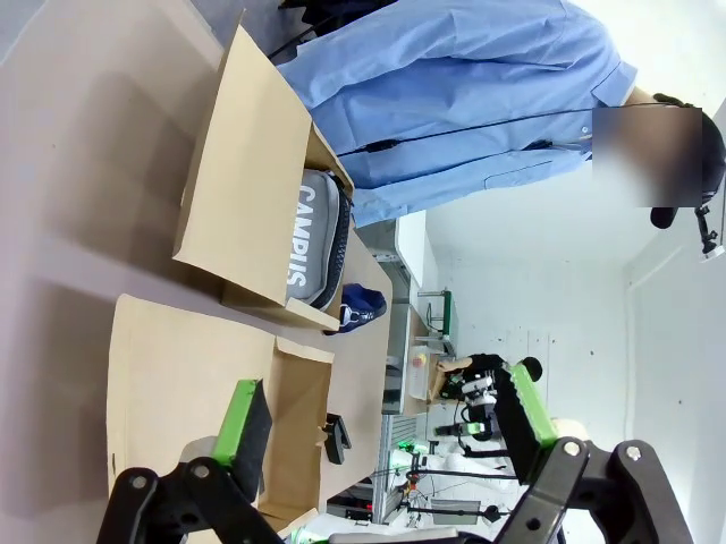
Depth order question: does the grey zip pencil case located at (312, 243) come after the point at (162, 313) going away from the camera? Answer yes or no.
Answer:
yes
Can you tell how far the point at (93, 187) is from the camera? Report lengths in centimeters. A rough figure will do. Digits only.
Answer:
29
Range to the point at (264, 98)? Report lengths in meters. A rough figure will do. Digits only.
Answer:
0.38
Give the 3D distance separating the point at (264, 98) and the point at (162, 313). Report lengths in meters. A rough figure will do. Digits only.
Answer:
0.24
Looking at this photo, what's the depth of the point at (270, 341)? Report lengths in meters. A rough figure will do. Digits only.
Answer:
0.41
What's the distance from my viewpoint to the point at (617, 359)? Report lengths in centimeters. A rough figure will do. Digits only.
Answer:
340
